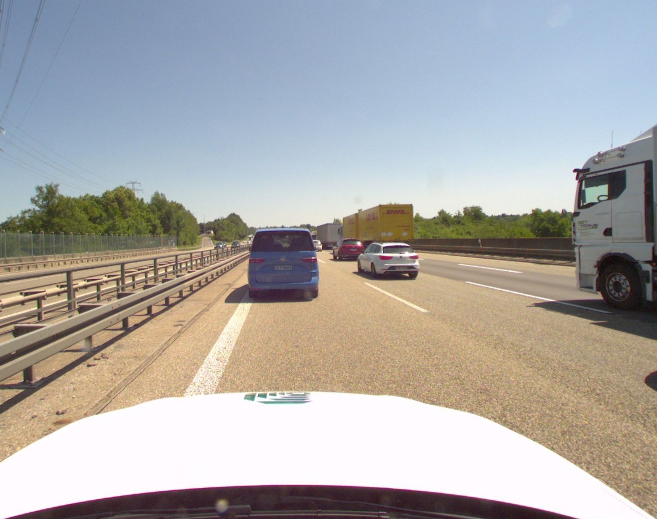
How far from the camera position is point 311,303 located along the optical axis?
399 inches

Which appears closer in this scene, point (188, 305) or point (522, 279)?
point (188, 305)

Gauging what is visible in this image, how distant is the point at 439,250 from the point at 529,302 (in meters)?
33.5

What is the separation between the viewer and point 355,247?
95.6 feet

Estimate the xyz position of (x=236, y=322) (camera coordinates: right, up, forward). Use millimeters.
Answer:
(-1772, -1167, 7622)

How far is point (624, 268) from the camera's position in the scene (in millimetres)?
9471

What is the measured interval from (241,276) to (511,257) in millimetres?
19258

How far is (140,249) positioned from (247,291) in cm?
6404

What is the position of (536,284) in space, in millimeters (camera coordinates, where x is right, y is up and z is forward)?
(6473, -758, 14161)

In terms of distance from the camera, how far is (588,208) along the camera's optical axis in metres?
10.5

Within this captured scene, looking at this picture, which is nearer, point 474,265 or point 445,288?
point 445,288

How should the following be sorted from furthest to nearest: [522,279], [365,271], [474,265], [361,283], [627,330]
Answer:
[474,265], [365,271], [522,279], [361,283], [627,330]

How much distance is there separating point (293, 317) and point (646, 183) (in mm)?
7458

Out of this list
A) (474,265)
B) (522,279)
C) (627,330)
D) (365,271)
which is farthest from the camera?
(474,265)

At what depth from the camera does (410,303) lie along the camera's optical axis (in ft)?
33.0

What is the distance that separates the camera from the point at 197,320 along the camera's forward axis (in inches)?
302

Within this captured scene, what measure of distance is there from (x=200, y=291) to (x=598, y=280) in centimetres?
994

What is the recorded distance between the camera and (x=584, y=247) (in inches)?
419

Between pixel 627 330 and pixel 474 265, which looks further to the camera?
pixel 474 265

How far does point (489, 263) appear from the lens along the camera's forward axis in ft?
82.8

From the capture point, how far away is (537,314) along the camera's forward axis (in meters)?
8.83

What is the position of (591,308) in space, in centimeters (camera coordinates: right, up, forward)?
(543, -99, 958)

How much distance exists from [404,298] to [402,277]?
5696 millimetres
